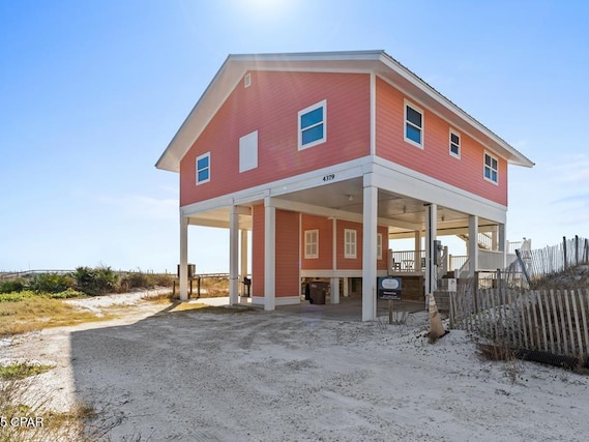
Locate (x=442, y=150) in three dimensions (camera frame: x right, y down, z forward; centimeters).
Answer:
(523, -249, 1409)

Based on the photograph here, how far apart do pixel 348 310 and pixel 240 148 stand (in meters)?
7.43

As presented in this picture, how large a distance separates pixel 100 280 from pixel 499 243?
2044cm

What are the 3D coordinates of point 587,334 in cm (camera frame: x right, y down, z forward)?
(452, 175, 613)

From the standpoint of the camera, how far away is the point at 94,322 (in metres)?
12.6

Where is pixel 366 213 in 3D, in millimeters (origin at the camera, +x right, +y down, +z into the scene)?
(1936, -197, 10670)

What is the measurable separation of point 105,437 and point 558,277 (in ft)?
46.9

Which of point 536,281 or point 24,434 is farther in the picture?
point 536,281

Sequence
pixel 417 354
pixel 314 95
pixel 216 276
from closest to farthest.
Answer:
pixel 417 354
pixel 314 95
pixel 216 276

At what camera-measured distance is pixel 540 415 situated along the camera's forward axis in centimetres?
448

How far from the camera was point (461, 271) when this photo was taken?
48.4ft

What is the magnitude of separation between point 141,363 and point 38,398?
198 centimetres

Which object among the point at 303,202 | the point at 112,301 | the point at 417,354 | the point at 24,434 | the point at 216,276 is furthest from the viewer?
the point at 216,276

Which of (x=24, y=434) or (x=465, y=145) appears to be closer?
(x=24, y=434)

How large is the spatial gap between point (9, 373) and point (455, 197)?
1377cm

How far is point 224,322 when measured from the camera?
474 inches

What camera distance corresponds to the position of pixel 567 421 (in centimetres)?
432

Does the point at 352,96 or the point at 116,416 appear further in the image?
the point at 352,96

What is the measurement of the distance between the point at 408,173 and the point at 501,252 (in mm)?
8703

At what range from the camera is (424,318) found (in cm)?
1079

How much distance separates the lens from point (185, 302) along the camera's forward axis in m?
18.3

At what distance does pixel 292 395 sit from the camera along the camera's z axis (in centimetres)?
524

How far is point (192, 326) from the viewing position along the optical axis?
11372mm
